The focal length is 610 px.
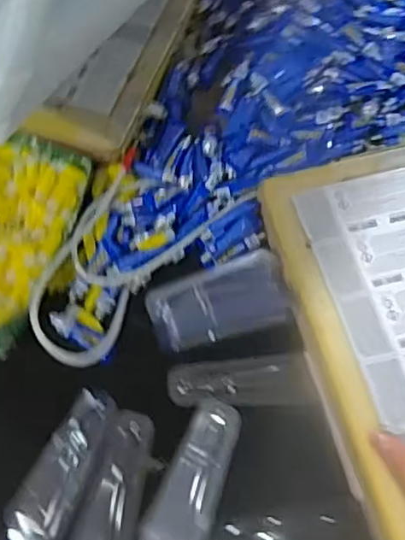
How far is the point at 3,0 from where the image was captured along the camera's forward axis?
0.381 metres

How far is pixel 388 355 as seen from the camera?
449 mm

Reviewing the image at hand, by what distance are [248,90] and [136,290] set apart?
9.04 inches

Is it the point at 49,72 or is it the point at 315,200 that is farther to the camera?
the point at 315,200

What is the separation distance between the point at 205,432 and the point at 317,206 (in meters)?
0.201

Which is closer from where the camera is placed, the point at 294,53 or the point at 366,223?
the point at 366,223

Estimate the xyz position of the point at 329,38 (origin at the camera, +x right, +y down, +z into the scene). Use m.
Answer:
(0.125, -0.229, 0.588)

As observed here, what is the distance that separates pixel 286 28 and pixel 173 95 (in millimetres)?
132

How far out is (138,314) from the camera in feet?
1.653

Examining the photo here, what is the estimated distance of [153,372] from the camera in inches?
19.03

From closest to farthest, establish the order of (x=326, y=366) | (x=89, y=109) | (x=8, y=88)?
(x=8, y=88) → (x=326, y=366) → (x=89, y=109)

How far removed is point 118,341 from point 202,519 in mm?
145

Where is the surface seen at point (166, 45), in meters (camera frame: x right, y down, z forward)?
(-0.037, -0.227, 0.596)

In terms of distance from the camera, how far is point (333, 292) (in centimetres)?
47.2

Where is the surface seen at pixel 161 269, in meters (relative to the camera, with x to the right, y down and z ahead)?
(-0.036, -0.001, 0.516)

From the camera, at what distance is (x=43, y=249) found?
1.650 feet

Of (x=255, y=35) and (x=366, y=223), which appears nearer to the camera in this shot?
(x=366, y=223)

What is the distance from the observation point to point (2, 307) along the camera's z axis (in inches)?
18.91

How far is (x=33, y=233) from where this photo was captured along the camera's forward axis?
0.519m

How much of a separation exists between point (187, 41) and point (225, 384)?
37.0cm

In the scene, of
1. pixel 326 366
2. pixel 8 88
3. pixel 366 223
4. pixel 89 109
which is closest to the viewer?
pixel 8 88

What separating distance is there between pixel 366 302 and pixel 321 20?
302mm

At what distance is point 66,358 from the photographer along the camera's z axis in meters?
0.466
